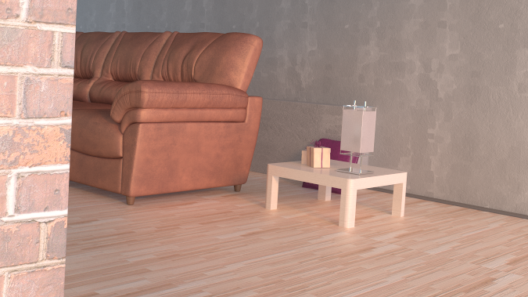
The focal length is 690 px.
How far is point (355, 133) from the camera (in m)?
3.525
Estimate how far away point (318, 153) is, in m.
3.683
